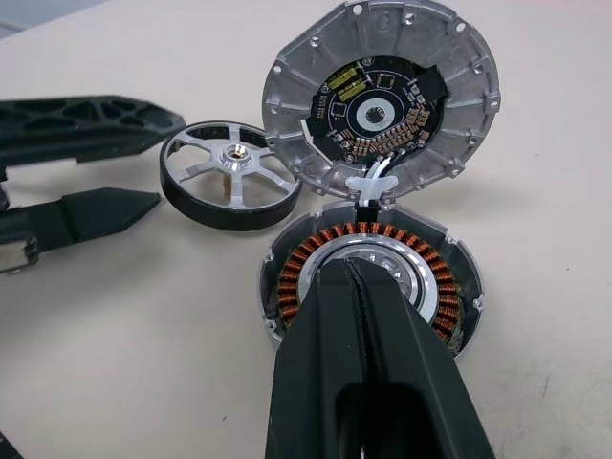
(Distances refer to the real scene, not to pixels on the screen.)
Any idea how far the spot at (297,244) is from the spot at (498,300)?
98 millimeters
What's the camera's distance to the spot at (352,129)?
161 millimeters
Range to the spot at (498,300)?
176 millimeters
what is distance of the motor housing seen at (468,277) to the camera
159 millimeters
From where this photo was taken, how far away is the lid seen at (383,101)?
150 millimeters
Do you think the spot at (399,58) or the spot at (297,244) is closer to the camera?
the spot at (399,58)
